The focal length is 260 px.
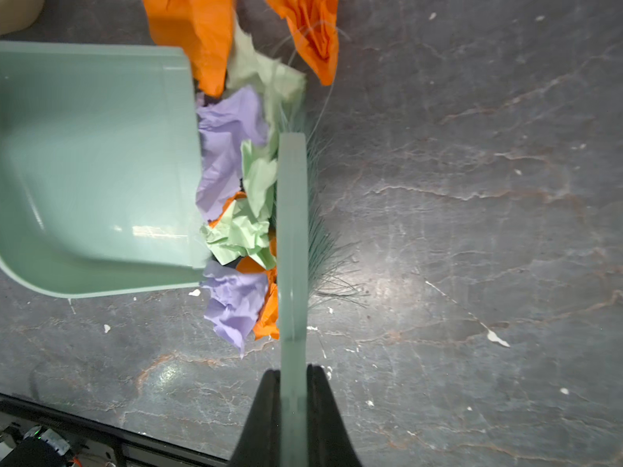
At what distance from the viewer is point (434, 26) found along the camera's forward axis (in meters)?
0.14

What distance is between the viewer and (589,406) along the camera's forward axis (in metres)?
0.19

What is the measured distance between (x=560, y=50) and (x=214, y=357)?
293 mm

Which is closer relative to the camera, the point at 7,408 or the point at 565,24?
the point at 565,24

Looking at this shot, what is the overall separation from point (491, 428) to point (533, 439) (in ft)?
0.09

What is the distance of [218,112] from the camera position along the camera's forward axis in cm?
15.2

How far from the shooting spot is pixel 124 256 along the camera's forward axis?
7.39 inches

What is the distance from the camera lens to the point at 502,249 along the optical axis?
16.4 centimetres

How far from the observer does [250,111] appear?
0.490ft

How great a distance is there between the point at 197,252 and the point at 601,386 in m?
0.28

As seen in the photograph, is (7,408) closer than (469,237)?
No

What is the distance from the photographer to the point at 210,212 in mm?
165

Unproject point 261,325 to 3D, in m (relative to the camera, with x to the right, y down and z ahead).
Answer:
(-0.035, 0.060, 0.179)

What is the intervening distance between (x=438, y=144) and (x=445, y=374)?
150 millimetres

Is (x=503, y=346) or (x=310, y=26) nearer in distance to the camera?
(x=310, y=26)

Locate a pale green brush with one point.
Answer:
(293, 227)

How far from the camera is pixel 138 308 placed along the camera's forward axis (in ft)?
0.75

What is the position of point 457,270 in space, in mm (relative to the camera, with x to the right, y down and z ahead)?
(91, 22, 172)
